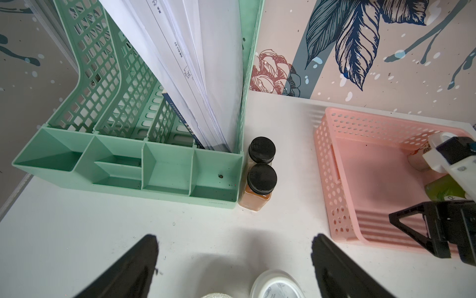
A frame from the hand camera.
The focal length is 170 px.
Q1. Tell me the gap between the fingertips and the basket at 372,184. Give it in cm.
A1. ~41.7 centimetres

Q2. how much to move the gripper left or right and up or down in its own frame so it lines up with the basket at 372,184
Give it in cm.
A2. 30.9 centimetres right; 15.4 centimetres down

